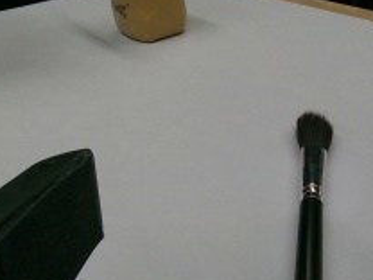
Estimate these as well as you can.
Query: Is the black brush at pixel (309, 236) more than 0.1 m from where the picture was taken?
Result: yes
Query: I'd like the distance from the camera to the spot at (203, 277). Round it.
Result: Maybe 0.17 m.
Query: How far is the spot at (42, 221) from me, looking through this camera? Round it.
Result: Depth: 0.07 m.
